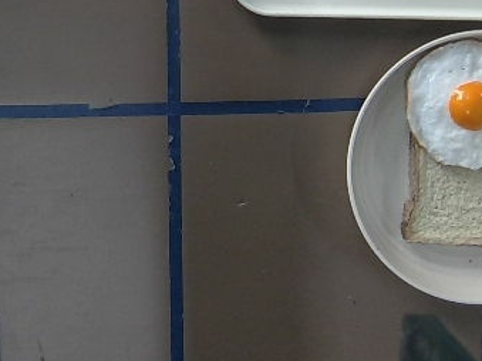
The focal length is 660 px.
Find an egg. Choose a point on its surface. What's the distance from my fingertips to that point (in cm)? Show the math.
Where the fingertips would meet: pixel (194, 332), depth ≈ 16.0 cm
Egg: pixel (469, 90), depth ≈ 46.4 cm
Ahead = object depth − fingertip depth = 46.4 − 16.0 = 30.4 cm
Right of the fingertips ≈ 21.7 cm
Down from the fingertips ≈ -6.0 cm
Straight-line distance = √(ahead² + right² + down²) = √(30.4² + 21.7² + (-6.0)²) = 37.8 cm
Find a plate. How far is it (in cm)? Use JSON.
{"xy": [469, 275], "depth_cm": 49.4}
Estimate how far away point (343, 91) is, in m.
0.497
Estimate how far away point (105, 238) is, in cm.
50.2
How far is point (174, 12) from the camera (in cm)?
49.4
